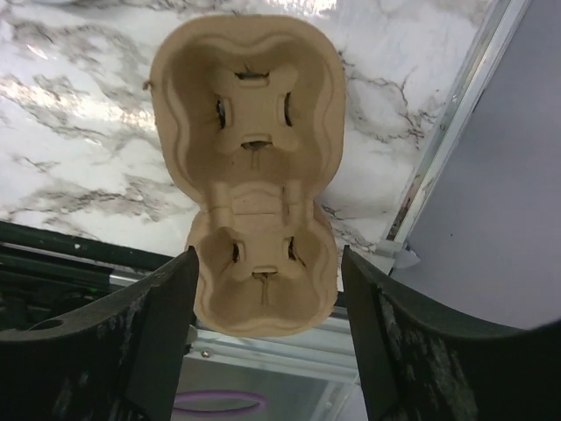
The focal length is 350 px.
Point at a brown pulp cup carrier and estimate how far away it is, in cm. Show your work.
Position in the image: (248, 88)
Opposite edges: (172, 177), (334, 174)
Apparent span = sqrt((334 - 172)^2 + (177 - 174)^2) = 162 px
Real span ≈ 9.6 cm
Depth = focal length * real span / apparent span = 350 * 9.6 / 162 = 20.7 cm
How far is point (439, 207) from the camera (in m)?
0.316
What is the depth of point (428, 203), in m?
0.325
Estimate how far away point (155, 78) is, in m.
0.179
